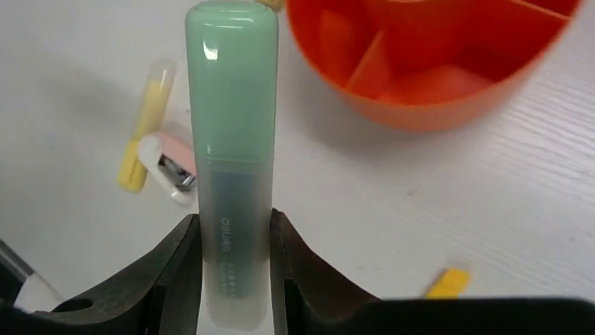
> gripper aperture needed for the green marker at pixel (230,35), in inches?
0.9 in
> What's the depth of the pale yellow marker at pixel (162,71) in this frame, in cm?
39.1 cm
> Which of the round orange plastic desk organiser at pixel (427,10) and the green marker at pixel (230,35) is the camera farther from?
the round orange plastic desk organiser
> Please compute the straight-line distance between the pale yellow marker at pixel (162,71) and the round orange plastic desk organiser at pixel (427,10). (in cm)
25.3 cm
